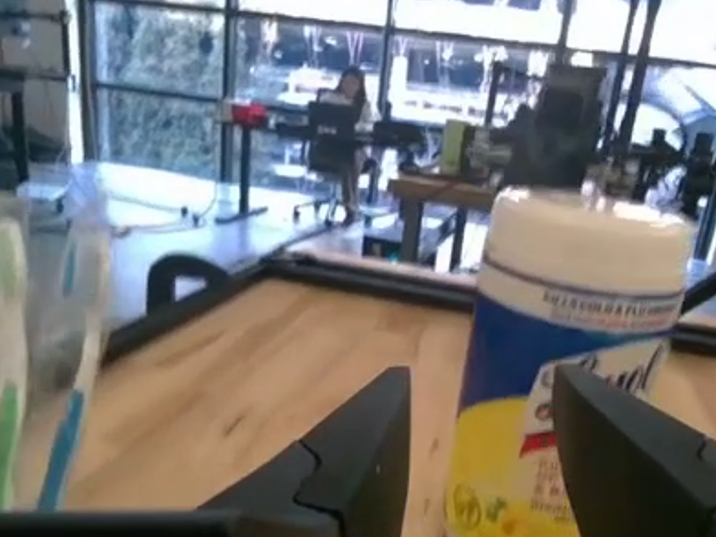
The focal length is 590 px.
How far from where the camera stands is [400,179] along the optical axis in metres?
2.01

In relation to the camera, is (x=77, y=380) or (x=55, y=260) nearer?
(x=77, y=380)

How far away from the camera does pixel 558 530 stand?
0.30 metres

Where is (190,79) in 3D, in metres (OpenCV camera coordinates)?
(-1.346, -1.548, 5.099)

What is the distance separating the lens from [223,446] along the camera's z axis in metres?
0.44

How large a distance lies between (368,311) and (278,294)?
11.9 cm

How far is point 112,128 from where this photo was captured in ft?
17.71

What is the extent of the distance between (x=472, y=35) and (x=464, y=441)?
177.36 inches

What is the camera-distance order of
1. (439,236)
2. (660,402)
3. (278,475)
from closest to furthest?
1. (278,475)
2. (660,402)
3. (439,236)

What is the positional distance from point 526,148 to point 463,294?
28.0cm

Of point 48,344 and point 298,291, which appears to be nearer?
point 48,344

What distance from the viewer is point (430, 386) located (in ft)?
1.82

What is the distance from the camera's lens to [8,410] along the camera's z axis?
249 mm

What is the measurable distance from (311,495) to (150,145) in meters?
5.64

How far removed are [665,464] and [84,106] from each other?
5.99m

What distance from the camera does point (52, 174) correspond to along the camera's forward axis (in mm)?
4929

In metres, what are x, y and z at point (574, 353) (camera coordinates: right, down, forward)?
(0.104, 0.041, 0.271)

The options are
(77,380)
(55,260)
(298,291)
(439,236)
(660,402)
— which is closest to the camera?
(77,380)

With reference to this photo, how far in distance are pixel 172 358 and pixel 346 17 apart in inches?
177.98

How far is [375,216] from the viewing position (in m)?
4.12

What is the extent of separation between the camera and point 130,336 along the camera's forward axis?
1.932 feet

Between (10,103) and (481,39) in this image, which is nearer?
(10,103)

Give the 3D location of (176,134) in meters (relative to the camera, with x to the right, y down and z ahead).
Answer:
(-1.504, -1.126, 5.240)
